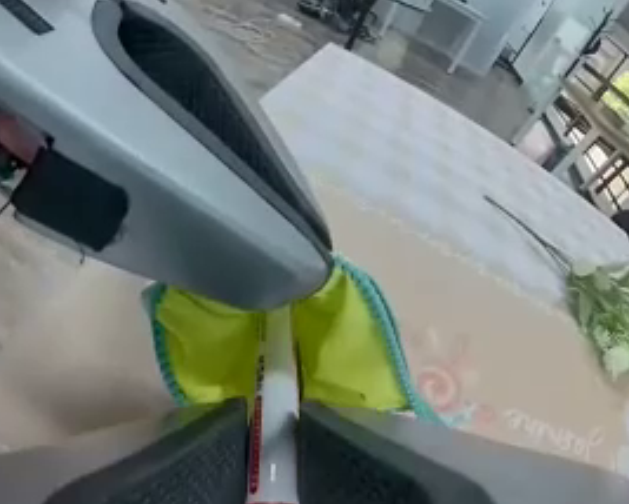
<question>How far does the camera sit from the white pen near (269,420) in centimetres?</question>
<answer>8.7 centimeters</answer>
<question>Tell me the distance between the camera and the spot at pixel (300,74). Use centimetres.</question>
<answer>52.3 centimeters</answer>
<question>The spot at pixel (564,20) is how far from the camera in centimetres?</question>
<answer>395.8 centimeters</answer>
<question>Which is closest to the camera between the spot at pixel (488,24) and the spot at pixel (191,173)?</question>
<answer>the spot at pixel (191,173)</answer>
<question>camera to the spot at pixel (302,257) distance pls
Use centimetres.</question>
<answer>10.4 centimeters</answer>
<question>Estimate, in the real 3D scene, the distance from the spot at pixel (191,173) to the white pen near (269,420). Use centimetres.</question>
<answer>6.6 centimeters</answer>
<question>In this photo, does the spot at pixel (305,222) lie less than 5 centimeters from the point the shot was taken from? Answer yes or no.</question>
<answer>no</answer>
